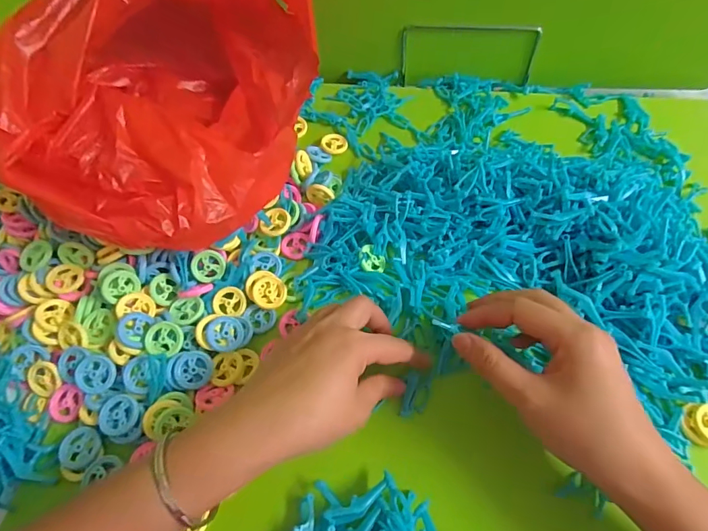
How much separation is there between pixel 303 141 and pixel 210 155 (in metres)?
0.185

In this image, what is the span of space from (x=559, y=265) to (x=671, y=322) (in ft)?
0.299

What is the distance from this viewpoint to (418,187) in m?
0.414

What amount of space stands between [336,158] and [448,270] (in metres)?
0.180

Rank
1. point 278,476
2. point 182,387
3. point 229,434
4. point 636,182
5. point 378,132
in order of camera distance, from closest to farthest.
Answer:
1. point 229,434
2. point 278,476
3. point 182,387
4. point 636,182
5. point 378,132

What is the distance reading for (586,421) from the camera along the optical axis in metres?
0.236

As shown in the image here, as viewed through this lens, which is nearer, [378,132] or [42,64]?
[42,64]

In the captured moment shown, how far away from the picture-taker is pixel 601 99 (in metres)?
0.484

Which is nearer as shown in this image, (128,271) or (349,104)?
(128,271)

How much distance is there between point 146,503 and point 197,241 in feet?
0.583

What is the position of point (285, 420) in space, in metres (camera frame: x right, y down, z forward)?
(-0.039, 0.090, 0.246)

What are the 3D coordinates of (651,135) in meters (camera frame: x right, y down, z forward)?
(0.313, -0.137, 0.450)

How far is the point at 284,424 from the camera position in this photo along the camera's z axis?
24.6 cm

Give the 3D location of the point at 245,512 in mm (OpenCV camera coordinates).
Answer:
(-75, 171, 296)

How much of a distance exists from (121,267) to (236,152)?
15.0 cm

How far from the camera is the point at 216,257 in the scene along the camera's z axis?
387mm

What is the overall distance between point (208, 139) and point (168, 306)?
149 mm

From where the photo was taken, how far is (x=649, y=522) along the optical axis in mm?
228

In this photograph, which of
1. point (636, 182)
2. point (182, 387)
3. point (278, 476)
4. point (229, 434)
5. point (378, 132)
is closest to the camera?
point (229, 434)

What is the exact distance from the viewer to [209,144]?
31.7 cm

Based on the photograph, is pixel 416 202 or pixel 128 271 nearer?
pixel 128 271

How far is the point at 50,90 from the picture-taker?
1.127ft

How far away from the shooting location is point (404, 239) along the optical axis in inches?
15.52
